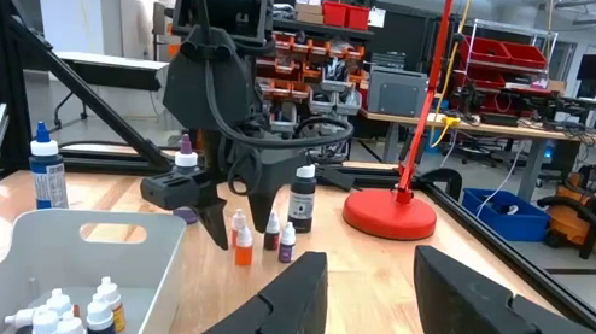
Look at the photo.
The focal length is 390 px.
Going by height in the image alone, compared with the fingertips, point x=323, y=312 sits lower.
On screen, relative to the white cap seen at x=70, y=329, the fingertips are higher.
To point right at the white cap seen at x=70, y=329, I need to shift 20 centimetres left and 13 centimetres down.
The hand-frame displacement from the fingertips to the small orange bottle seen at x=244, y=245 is 11 centimetres left, 15 centimetres down and 30 centimetres forward.
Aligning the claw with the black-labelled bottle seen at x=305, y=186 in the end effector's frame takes 5 centimetres left and 12 centimetres down.
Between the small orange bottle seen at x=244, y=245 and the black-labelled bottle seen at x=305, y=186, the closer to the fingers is the small orange bottle.
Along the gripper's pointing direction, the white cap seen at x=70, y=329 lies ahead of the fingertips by 13 centimetres.
